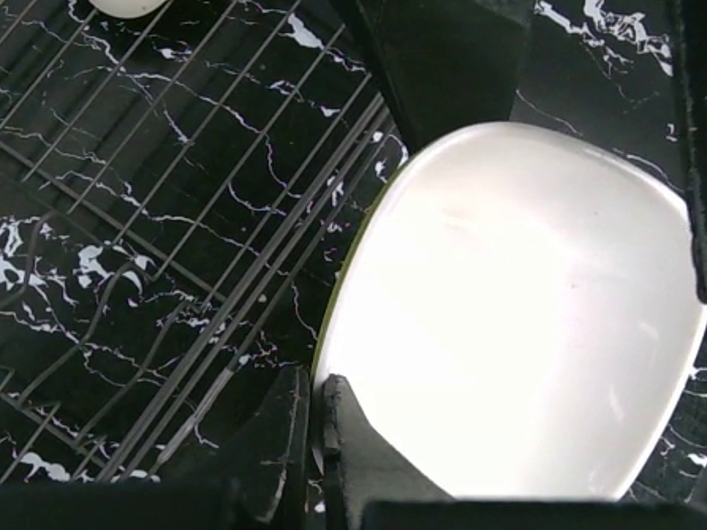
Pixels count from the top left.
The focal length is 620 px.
What distance is the spot at pixel column 684, row 147 from the camera at in cm? The camera is 10.8 centimetres from the spot at pixel column 684, row 147.
What distance is the spot at pixel column 603, row 323 from the camera at in cm? The camera is 16.8 centimetres from the spot at pixel column 603, row 323.
What distance is the spot at pixel column 323, row 2 from the camera at in cm? The camera is 40.0 centimetres from the spot at pixel column 323, row 2.
What distance is the spot at pixel column 522, row 421 from the camera at in cm? The camera is 16.5 centimetres from the spot at pixel column 522, row 421.
